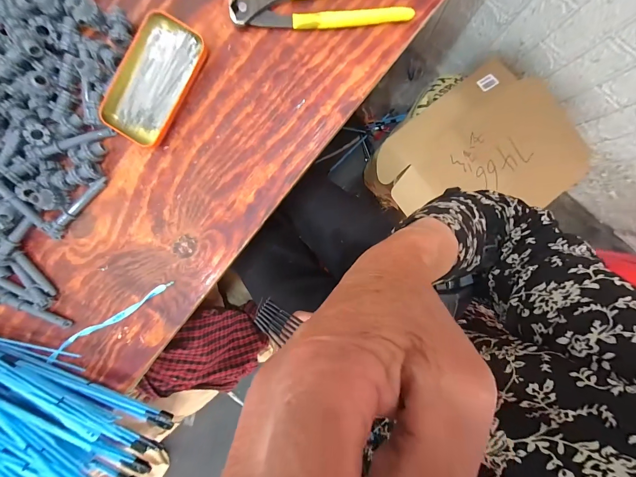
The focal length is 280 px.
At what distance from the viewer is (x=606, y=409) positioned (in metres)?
0.15

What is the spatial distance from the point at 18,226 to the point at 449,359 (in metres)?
0.51

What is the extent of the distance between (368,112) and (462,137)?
1.563 feet

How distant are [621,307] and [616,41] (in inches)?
26.85

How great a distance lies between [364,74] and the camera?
33.3 cm

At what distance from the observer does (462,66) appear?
0.86 meters

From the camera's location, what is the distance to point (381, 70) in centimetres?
33.1

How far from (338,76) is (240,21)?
0.13 metres

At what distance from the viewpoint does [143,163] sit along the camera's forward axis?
0.36 m

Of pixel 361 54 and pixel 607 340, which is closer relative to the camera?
pixel 607 340

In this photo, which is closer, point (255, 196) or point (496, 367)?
point (496, 367)

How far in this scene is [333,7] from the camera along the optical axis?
13.04 inches

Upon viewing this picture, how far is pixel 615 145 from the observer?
739 millimetres

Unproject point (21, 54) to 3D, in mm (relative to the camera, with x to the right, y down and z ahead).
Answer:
(-345, -214, 329)

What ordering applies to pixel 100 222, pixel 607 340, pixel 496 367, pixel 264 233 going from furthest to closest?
pixel 264 233, pixel 100 222, pixel 496 367, pixel 607 340

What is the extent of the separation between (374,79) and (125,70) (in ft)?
0.97

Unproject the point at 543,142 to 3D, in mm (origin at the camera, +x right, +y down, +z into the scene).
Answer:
(512, -218, 643)

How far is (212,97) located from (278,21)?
11.9 centimetres

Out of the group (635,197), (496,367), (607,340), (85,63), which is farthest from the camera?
(635,197)

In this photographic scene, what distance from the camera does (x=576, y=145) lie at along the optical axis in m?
0.66

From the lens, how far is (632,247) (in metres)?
1.09

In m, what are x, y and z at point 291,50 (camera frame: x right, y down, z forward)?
(-0.032, -0.223, 0.336)

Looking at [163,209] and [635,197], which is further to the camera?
[635,197]
